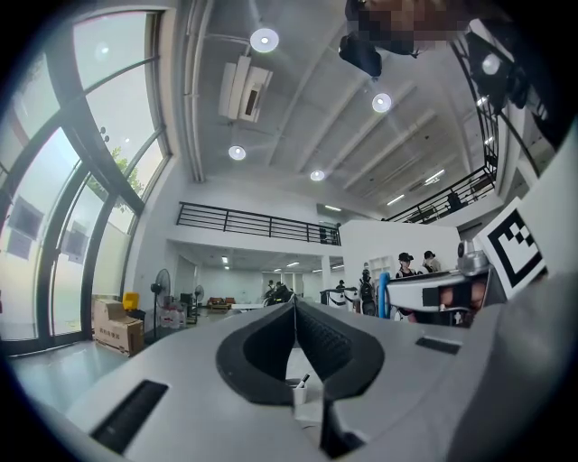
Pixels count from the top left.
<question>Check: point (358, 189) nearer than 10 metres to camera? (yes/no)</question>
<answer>Yes.</answer>
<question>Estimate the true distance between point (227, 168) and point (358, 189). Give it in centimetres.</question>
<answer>630.1 centimetres.</answer>
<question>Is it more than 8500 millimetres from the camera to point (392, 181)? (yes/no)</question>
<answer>No.</answer>
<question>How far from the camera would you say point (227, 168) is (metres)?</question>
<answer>4.651 metres.</answer>
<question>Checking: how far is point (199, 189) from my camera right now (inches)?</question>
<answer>159.0 inches.</answer>
